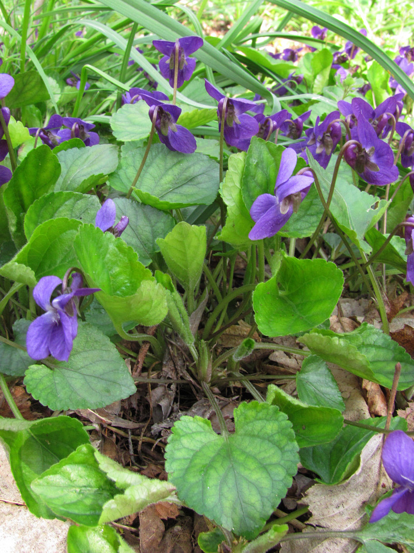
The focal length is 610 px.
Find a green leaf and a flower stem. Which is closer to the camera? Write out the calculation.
Green leaf: at (234, 467), depth ≈ 14.6 cm
Flower stem: at (145, 154), depth ≈ 19.2 cm
Comparison: 14.6 < 19.2
Closer: green leaf
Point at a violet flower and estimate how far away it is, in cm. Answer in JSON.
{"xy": [282, 198], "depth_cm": 15.9}
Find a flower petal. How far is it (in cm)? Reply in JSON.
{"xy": [45, 291], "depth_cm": 13.4}
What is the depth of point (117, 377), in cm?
15.2
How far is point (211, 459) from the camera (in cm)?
14.8
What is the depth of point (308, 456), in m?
0.165
